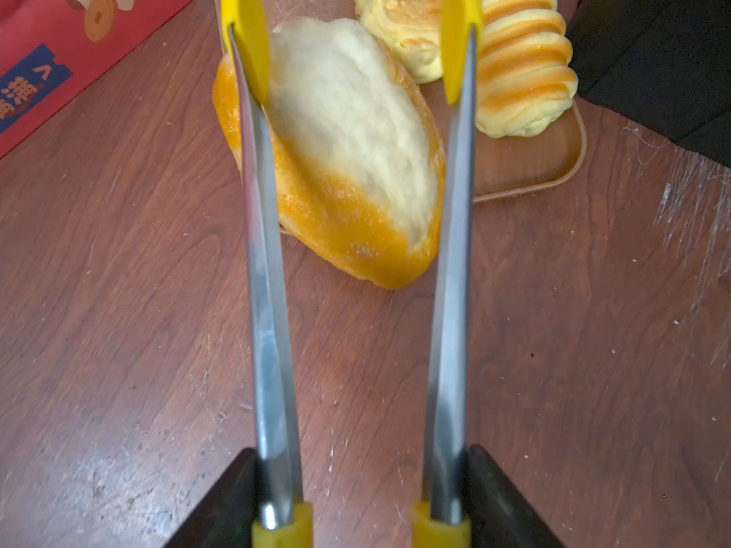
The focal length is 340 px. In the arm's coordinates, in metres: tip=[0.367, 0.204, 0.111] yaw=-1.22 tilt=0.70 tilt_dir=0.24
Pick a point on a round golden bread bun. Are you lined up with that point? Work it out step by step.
Round golden bread bun: pixel (359, 157)
Spot straight below the gripper: (351, 413)
Gap right in the image ≈ -0.003 m
Gap up in the image ≈ 0.100 m
Image right, in the arm's axes = (cos(yaw), sin(yaw)) = (cos(-1.22), sin(-1.22)) = (0.344, -0.939)
Image up, in the arm's axes = (-sin(yaw), cos(yaw)) = (0.939, 0.344)
Move = gap right · image right + gap up · image up = -0.003 · (0.344, -0.939) + 0.100 · (0.939, 0.344) = (0.093, 0.037) m
Goal = tip + move = (0.367, 0.204) + (0.093, 0.037) = (0.460, 0.241) m
Distance to move = √(0.093² + 0.037²) = 0.100 m
Lined up (within 0.02 m)? 0.100 ≥ 0.02, so no
